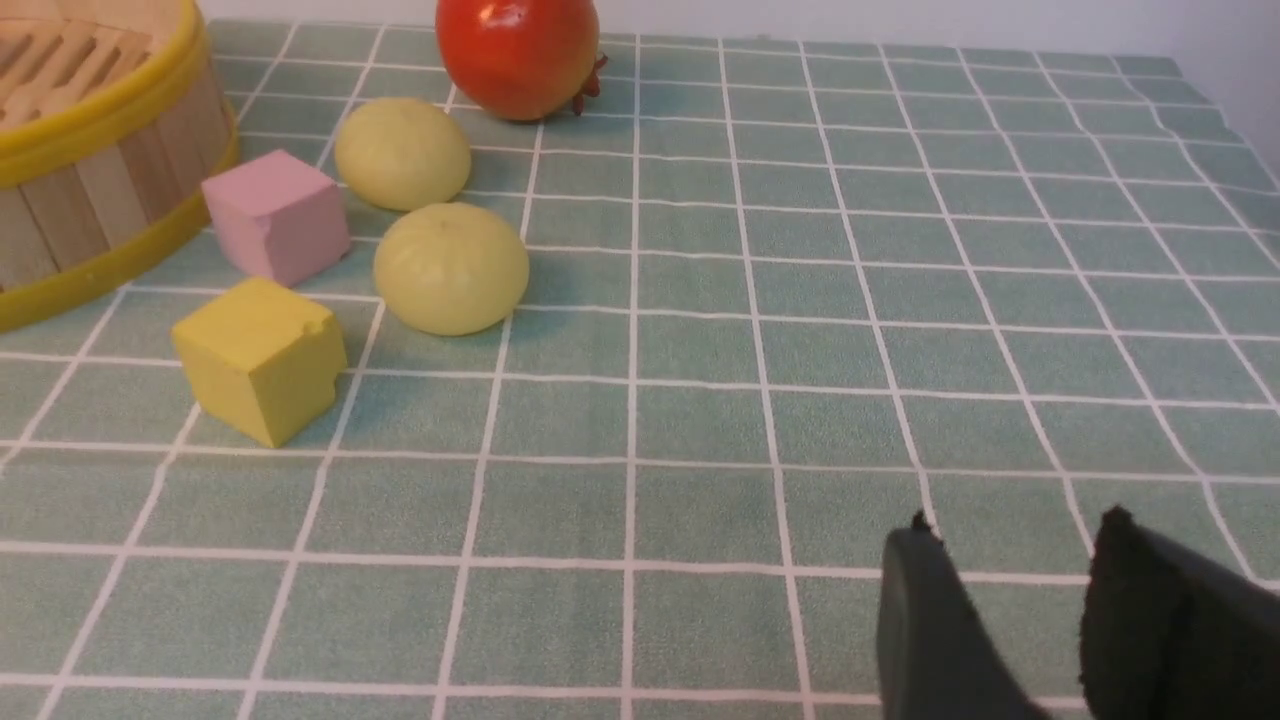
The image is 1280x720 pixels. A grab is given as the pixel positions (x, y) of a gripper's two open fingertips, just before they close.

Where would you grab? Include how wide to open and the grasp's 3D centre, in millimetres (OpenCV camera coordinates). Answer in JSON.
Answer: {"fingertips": [[349, 310], [540, 258]], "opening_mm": 77, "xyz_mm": [-81, -36, 352]}

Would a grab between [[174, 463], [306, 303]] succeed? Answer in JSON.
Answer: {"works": true}

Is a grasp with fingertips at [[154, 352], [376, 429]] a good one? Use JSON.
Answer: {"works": true}

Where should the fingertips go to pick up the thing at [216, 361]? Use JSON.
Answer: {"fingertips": [[183, 450], [346, 325]]}

